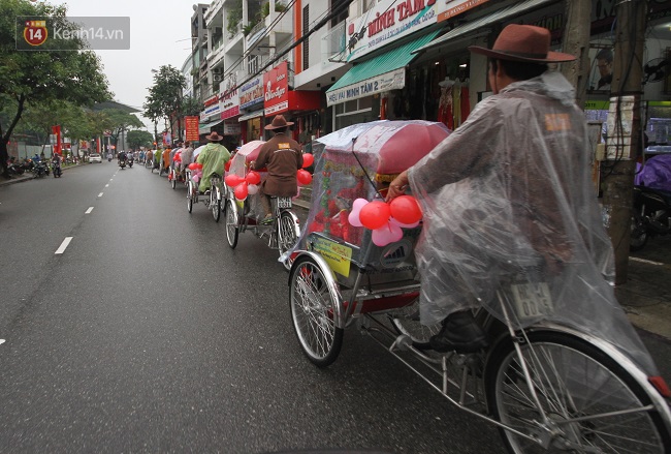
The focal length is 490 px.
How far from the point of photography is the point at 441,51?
440 inches

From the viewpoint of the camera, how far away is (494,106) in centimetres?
208

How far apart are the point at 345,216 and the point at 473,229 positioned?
1.25 meters

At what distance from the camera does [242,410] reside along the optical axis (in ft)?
9.20

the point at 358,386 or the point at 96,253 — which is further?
the point at 96,253

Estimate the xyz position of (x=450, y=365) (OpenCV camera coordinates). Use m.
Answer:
(0.62, 0.75, 2.67)

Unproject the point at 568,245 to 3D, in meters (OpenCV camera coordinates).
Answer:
(0.96, 0.08, 2.03)

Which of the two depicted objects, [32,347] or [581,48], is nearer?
[32,347]

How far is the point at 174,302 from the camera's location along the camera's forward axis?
4.86 m

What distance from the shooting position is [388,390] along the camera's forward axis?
305 centimetres

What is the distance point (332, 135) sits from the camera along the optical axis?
3.60 m

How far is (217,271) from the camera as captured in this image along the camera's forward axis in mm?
6156

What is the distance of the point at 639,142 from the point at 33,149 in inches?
2134

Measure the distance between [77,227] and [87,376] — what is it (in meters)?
7.34

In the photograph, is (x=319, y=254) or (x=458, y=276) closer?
(x=458, y=276)

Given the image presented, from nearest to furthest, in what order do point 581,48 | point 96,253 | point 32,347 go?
point 32,347, point 581,48, point 96,253

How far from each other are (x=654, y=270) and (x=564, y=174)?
459 cm

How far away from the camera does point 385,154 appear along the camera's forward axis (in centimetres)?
291

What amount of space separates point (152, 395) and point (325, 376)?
108 centimetres

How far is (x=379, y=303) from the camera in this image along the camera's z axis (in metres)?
3.27

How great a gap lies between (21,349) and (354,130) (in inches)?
116

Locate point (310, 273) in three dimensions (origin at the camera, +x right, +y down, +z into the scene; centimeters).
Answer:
(-18, 33, 354)

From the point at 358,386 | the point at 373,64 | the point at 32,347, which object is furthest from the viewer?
the point at 373,64
